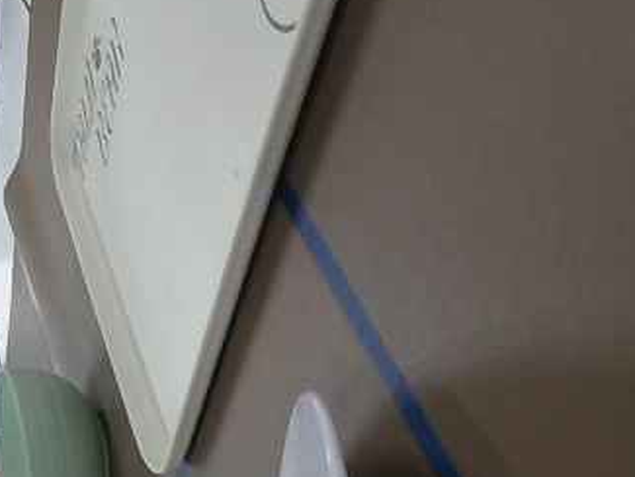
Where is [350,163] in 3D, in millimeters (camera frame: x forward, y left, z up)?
(302, -11, 25)

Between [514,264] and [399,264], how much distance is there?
56 mm

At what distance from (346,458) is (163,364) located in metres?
0.198

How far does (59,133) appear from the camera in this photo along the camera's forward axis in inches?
26.29

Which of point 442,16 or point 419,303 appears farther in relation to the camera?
point 419,303

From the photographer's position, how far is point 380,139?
28.5 centimetres

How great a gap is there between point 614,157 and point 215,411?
27.8 centimetres

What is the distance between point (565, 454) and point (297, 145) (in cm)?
15.7

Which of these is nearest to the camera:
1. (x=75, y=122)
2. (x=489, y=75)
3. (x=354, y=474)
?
(x=489, y=75)

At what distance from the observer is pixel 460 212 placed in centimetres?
25.3

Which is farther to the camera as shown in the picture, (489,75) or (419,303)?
(419,303)

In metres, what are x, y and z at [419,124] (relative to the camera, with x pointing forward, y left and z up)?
(0.267, -0.030, 0.034)

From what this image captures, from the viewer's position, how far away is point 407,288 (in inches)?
10.99

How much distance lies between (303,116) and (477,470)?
0.460 ft

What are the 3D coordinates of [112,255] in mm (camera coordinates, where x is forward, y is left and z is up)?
(577, 132, -11)

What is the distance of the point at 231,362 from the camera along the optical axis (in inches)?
16.14

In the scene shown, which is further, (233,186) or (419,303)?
(233,186)

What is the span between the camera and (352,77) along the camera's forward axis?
296 mm

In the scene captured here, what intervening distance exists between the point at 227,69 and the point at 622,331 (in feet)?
0.748

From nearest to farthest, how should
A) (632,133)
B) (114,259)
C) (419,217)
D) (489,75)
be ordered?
(632,133) < (489,75) < (419,217) < (114,259)

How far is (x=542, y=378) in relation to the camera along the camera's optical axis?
8.91 inches

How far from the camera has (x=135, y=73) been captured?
0.498 metres

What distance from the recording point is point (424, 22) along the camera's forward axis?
259 mm
